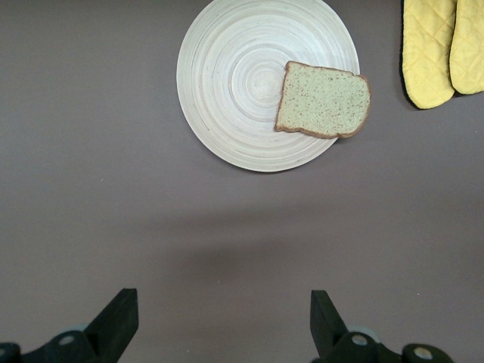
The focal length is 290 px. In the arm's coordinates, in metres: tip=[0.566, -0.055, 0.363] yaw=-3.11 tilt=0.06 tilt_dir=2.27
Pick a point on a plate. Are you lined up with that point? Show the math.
Plate: at (239, 44)
Where the gripper would land: (231, 192)
Offset right in the image ~ 0.018 m
Offset up in the image ~ 0.254 m
Image right, in the arm's axes = (cos(yaw), sin(yaw)) = (cos(-3.11), sin(-3.11)) = (-1.000, -0.032)
Image up, in the arm's axes = (-sin(yaw), cos(yaw)) = (0.032, -1.000)
Move = offset right * image right + offset up * image up = 0.018 * (-1.000, -0.032) + 0.254 * (0.032, -1.000) = (-0.010, -0.255) m
Target = tip + move = (0.566, -0.055) + (-0.010, -0.255) = (0.556, -0.310) m
Length of the move = sqrt((-0.010)**2 + (-0.255)**2) = 0.255 m
Lined up (within 0.02 m)? 0.255 >= 0.02, so no
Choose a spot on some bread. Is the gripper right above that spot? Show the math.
Bread: at (325, 101)
Where the gripper would land: (231, 192)
Offset right in the image ~ 0.156 m
Offset up in the image ~ 0.153 m
Image right, in the arm's axes = (cos(yaw), sin(yaw)) = (cos(-3.11), sin(-3.11)) = (-1.000, -0.032)
Image up, in the arm's axes = (-sin(yaw), cos(yaw)) = (0.032, -1.000)
Move = offset right * image right + offset up * image up = 0.156 * (-1.000, -0.032) + 0.153 * (0.032, -1.000) = (-0.151, -0.158) m
Target = tip + move = (0.566, -0.055) + (-0.151, -0.158) = (0.415, -0.213) m
Length of the move = sqrt((-0.151)**2 + (-0.158)**2) = 0.219 m
Lined up (within 0.02 m)? 0.219 >= 0.02, so no
